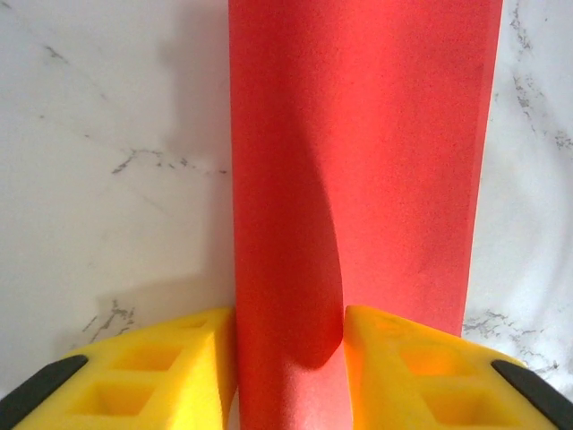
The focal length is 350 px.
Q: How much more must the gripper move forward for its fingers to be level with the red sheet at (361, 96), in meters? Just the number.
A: 0.023
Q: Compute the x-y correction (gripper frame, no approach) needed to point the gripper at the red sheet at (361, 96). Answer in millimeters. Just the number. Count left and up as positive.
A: (-18, 55)
